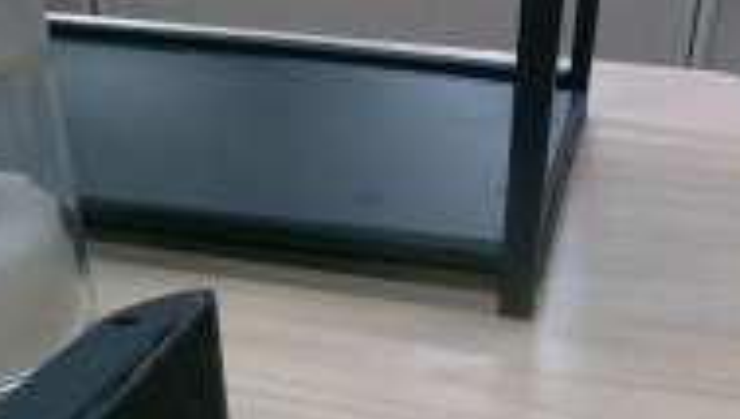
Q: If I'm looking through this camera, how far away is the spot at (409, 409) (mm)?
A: 211
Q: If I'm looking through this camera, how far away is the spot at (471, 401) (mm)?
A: 212
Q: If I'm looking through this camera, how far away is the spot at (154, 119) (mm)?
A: 372
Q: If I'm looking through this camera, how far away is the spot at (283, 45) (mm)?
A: 456
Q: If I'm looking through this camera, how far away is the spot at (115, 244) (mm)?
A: 294
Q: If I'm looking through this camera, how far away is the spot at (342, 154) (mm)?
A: 336
